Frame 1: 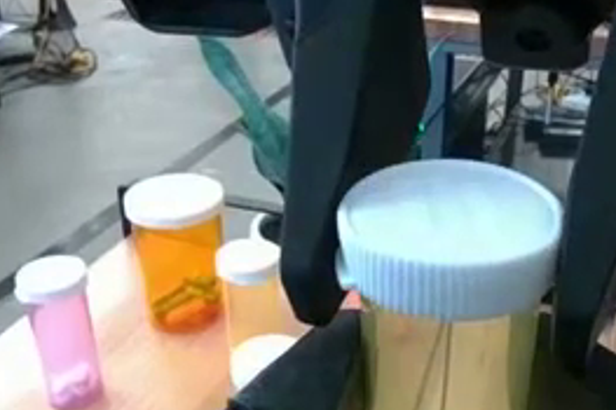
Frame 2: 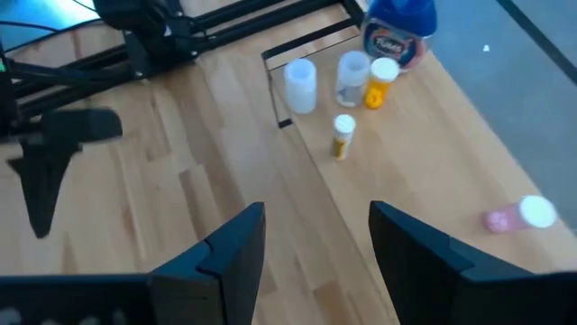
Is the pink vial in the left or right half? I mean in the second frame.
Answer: right
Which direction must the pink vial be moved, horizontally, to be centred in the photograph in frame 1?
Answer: right
